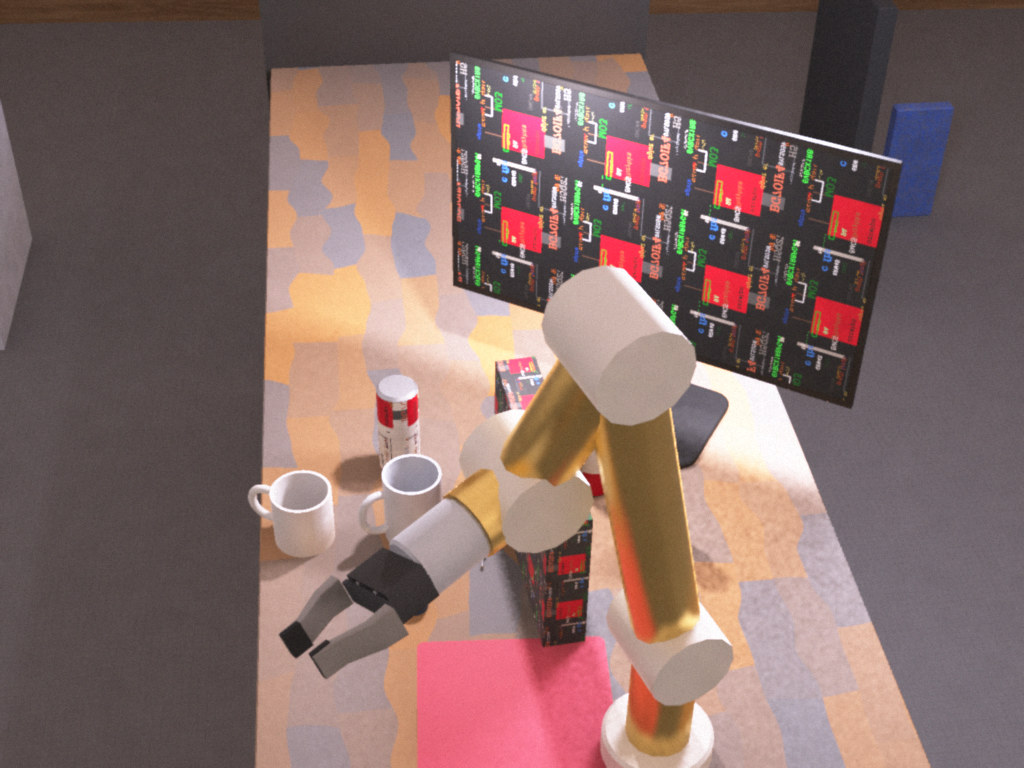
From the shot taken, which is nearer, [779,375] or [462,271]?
[779,375]

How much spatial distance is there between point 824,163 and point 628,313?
612 mm

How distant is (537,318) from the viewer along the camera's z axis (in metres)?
2.189

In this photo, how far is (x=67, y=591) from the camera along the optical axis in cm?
281.7

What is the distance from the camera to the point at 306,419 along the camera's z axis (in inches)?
78.80

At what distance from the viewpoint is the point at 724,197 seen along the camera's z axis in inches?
69.08

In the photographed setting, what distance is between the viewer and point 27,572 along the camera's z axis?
2.854m

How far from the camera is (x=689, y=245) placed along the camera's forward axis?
1.818 m

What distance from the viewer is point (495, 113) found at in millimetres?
1842

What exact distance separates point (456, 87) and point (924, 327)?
199.1 cm

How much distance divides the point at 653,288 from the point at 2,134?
2.196 m

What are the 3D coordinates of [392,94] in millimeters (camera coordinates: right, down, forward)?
(-222, -538, 2730)

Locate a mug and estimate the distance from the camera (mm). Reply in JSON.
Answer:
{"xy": [302, 525], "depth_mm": 1765}

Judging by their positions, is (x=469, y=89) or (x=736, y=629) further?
(x=469, y=89)

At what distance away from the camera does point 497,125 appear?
72.86 inches

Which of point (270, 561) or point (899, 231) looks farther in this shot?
point (899, 231)

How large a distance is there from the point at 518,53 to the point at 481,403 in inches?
41.41

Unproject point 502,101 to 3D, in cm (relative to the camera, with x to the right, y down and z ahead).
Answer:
(-1.2, -35.1, 182.6)
